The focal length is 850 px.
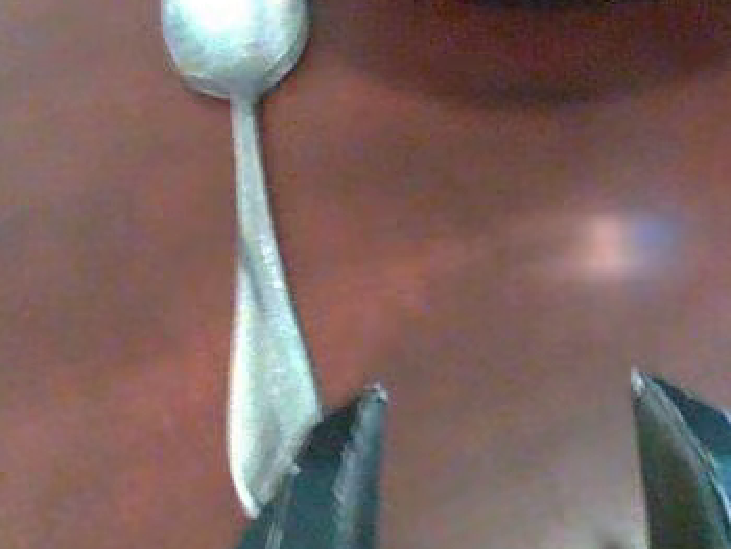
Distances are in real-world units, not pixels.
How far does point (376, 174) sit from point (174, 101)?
6.3 cm

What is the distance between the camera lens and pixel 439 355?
0.517 ft

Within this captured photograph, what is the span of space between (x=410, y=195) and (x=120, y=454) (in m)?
0.08

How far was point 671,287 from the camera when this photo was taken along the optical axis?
0.16 meters

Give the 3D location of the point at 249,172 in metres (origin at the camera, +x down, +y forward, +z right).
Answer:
(-0.023, 0.195, -0.026)

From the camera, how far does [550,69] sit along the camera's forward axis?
0.20m

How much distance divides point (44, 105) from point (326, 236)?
0.324 ft

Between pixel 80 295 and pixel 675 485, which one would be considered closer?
pixel 675 485

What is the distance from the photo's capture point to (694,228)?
163 millimetres

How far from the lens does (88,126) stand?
222 millimetres

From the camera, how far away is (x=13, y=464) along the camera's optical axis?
0.17 meters

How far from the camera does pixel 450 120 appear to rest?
196mm

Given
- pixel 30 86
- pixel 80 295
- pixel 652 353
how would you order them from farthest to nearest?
1. pixel 30 86
2. pixel 80 295
3. pixel 652 353

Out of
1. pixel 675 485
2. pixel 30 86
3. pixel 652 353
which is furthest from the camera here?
pixel 30 86

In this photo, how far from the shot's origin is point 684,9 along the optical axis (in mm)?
201

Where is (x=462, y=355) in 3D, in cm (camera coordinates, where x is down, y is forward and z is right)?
(1.5, 15.6, 1.8)

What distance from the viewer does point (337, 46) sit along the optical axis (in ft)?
0.72

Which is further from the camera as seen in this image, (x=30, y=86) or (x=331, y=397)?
(x=30, y=86)

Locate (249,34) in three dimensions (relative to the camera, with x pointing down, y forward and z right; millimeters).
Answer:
(-57, 205, -27)

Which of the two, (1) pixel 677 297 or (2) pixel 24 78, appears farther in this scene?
(2) pixel 24 78

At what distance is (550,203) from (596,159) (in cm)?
1.6

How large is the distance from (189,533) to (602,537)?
0.07 metres

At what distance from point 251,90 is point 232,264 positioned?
52 millimetres
